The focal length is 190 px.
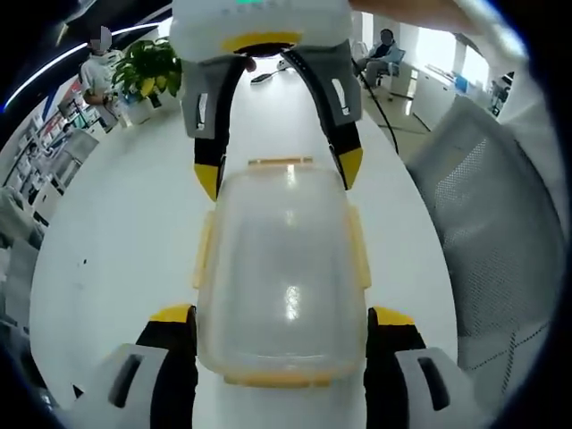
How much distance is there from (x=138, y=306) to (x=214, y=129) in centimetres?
22.6

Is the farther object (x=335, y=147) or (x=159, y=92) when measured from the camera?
(x=159, y=92)

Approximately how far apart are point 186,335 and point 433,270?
0.247 m

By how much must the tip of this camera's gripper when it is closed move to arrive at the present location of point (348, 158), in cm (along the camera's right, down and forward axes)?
(5.1, -9.7, 0.7)

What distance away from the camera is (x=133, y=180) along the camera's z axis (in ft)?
1.010

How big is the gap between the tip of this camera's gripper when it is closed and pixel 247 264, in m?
0.046

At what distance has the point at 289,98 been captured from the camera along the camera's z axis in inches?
17.04

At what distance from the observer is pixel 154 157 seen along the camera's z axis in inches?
13.44

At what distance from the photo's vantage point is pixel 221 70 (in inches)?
3.19

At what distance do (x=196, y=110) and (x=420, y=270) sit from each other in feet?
0.859

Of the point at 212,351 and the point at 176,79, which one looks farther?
the point at 176,79

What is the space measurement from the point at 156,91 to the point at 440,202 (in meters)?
0.744

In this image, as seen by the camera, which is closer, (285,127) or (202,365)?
(202,365)

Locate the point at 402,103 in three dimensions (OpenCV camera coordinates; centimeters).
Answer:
(189.8, -188.0, 213.8)

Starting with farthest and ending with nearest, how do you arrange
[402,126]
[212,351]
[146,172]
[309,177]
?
[402,126] → [146,172] → [309,177] → [212,351]

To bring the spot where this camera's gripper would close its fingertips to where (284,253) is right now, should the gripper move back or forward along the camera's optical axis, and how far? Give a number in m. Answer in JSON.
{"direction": "forward", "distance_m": 0.038}

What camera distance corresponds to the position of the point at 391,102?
211.8 centimetres

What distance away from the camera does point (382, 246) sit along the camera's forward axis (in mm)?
193

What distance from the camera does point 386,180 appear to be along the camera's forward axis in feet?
0.810

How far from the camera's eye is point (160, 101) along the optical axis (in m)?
0.479

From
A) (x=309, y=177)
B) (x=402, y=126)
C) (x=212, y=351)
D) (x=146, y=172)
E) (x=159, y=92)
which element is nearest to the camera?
(x=212, y=351)

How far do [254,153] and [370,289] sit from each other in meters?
0.262

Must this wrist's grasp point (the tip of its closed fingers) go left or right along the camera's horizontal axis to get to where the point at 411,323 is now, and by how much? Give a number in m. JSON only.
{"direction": "right", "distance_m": 0.070}

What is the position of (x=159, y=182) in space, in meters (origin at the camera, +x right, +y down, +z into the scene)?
(-0.227, -0.069, 0.286)

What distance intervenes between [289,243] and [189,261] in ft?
0.405

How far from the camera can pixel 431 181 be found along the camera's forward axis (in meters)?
0.229

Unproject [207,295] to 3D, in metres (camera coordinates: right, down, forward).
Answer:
(-0.064, 0.063, 0.141)
